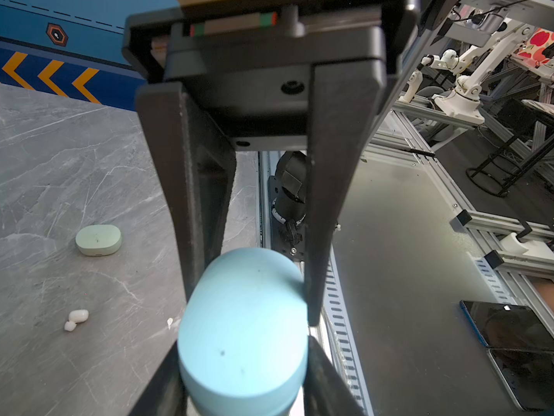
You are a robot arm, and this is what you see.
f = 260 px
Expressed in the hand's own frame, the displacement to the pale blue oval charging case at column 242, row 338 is 0.1 centimetres to the left, 2.0 centimetres up and 1.0 centimetres back.
